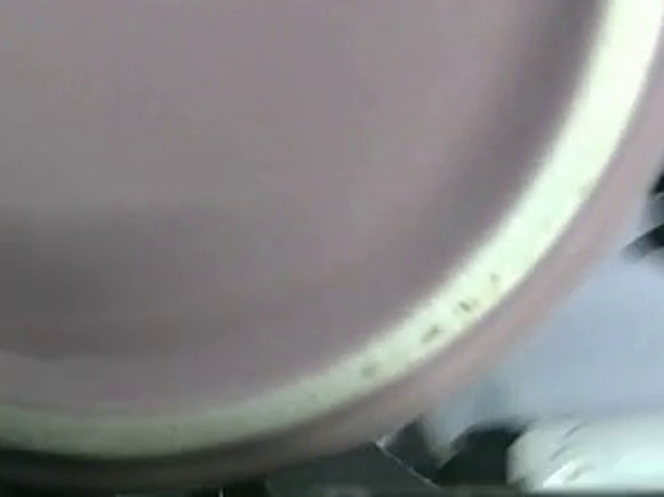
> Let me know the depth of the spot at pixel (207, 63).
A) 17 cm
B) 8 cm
B
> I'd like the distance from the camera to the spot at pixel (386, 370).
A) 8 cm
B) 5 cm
A
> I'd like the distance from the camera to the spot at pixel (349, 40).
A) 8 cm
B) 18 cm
A
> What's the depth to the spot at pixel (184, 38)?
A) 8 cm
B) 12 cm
A
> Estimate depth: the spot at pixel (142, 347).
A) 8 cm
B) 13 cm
A
